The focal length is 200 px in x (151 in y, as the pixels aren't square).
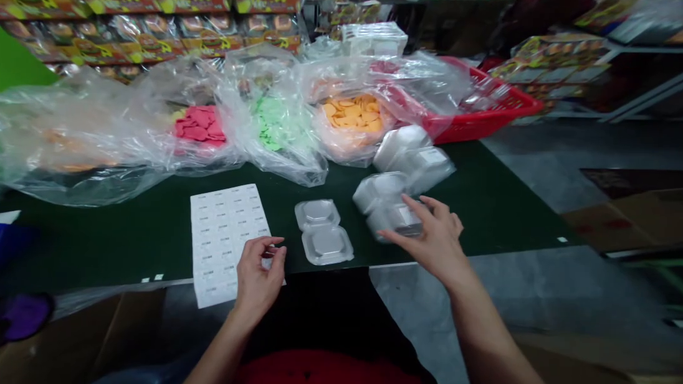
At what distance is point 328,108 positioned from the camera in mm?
721

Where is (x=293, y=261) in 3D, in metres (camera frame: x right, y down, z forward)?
(-0.108, 0.206, 0.429)

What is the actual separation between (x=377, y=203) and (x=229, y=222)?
334mm

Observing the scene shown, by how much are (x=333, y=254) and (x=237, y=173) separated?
391mm

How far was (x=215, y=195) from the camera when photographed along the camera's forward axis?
0.46 meters

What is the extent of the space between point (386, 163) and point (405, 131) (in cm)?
11.2

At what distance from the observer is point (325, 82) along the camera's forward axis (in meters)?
0.53

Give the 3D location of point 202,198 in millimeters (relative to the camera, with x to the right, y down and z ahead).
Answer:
(-350, 23, 449)

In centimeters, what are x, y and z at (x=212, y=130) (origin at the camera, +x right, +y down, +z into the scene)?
(-39.5, -25.1, 55.6)

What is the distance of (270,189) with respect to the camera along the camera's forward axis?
0.51m

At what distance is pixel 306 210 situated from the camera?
1.370 feet

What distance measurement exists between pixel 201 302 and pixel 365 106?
839 millimetres

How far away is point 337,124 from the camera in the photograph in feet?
2.13

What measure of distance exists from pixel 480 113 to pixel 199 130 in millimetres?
769

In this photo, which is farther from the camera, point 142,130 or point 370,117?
point 370,117

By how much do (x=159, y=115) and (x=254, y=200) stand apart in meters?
0.43

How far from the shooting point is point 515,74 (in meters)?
1.64

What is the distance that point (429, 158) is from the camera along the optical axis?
431mm

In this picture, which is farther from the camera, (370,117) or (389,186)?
(370,117)

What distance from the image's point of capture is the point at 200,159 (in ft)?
1.50
